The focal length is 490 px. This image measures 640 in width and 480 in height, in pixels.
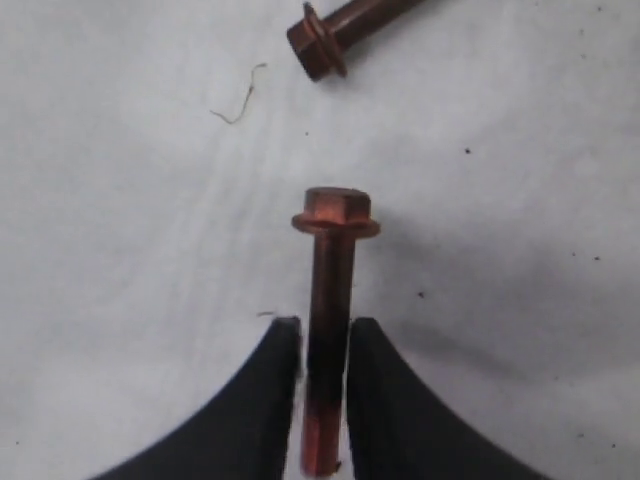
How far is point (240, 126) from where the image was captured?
0.451 feet

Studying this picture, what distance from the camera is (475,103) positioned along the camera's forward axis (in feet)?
0.408

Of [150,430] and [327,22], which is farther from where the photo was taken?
[150,430]

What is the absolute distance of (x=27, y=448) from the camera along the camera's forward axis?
171 mm

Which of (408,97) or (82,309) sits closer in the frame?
(408,97)

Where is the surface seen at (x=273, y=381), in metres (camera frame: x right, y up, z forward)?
(-0.009, -0.028, 0.086)

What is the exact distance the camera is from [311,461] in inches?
4.43

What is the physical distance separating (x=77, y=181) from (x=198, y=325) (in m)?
0.057

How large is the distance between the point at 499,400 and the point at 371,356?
60 mm

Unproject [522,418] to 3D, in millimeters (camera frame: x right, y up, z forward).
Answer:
(54, -54, 135)

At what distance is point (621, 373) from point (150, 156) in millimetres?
141

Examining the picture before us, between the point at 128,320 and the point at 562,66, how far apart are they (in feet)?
0.464

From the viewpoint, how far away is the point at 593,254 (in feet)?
0.410

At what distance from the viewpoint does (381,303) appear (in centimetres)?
13.8

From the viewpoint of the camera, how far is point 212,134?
0.139 m

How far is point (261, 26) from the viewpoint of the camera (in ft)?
0.432

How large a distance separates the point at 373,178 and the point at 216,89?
50mm

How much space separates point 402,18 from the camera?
125 mm

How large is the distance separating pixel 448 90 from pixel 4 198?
0.138 metres

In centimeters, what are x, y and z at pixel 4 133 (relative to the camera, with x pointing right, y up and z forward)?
(-9.8, 2.6, 15.2)
